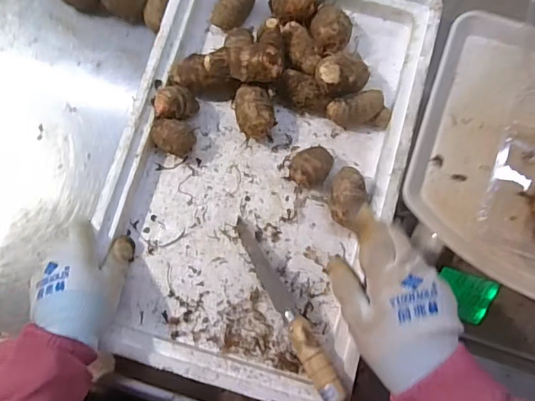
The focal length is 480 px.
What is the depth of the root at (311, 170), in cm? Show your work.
Opposite edges: (288, 166), (332, 166)
Actual size ≈ 4.7 cm
Apparent size = 332 − 288 = 44 px
Distance = focal length × actual size ÷ apparent size = 480 × 4.7 ÷ 44 = 51.3 cm
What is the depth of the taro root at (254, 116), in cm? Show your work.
Opposite edges: (249, 85), (259, 140)
Actual size ≈ 6.1 cm
Apparent size = √((259 − 249)² + (140 − 85)²) = 56 px
Distance = focal length × actual size ÷ apparent size = 480 × 6.1 ÷ 56 = 52.3 cm
